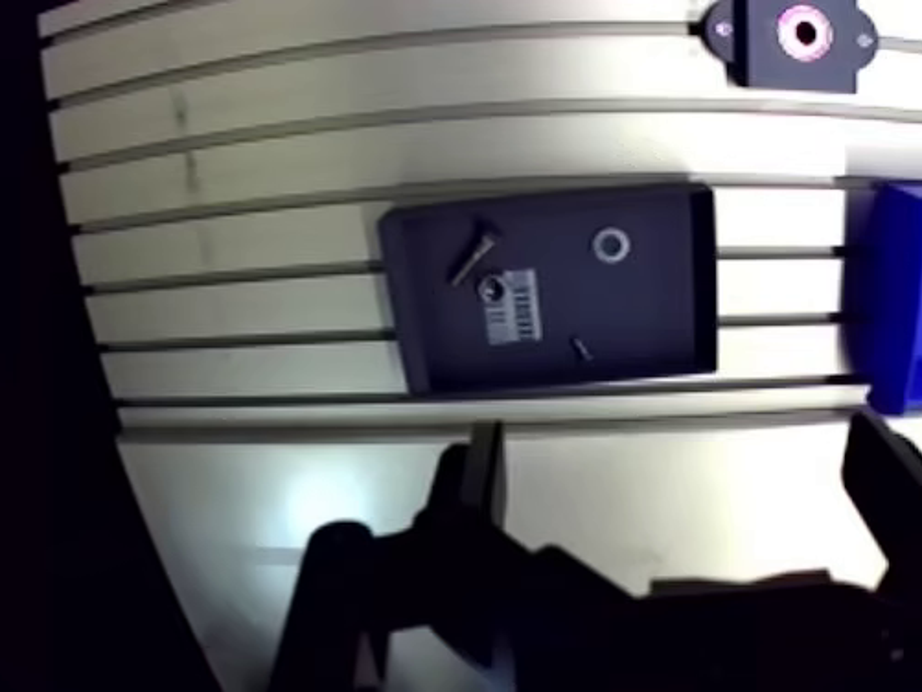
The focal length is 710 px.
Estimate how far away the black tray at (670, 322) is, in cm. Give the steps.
Actual span ≈ 20.9 cm
Opposite edges: (391, 307), (715, 273)
Span in the image = √((715 − 391)² + (307 − 273)²) = 326 px
Depth = focal length × actual span ÷ span in the image = 710 × 20.9 ÷ 326 = 45.5 cm
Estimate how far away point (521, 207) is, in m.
0.427
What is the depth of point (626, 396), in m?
0.510
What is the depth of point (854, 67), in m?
0.390
